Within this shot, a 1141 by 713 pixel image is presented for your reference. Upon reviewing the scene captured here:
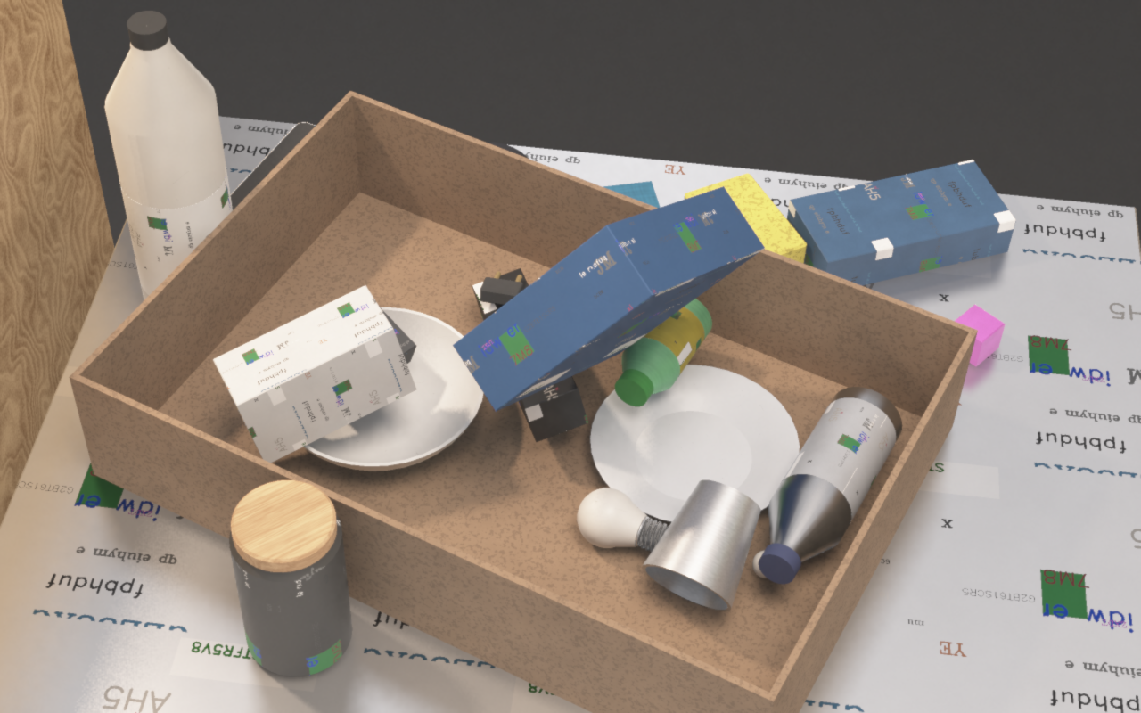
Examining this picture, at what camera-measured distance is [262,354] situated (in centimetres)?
149.6

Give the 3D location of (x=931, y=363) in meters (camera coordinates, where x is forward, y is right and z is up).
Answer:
(1.579, 0.299, -0.006)

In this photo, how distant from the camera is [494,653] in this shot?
56.64 inches

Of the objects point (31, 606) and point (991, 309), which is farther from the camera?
point (991, 309)

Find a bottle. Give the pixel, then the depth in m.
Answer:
(166, 151), 1.514 m

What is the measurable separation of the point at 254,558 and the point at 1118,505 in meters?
0.713

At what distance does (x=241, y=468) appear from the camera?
1442 millimetres

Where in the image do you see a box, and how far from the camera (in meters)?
(607,295), 1.352 meters

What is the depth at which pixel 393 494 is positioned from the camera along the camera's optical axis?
1557 mm

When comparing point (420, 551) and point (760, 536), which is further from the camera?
point (760, 536)

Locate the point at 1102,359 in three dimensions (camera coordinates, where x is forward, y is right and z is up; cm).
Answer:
(168.2, 46.9, -0.3)

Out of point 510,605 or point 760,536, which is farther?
point 760,536

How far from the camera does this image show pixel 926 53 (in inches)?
129.66

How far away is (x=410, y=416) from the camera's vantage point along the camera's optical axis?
1.609 m

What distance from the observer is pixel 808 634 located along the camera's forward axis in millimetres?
1333

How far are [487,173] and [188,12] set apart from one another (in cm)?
178.7

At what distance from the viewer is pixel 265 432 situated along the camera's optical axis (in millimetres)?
1494

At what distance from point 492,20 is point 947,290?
5.718 ft

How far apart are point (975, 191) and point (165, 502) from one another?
0.786 metres
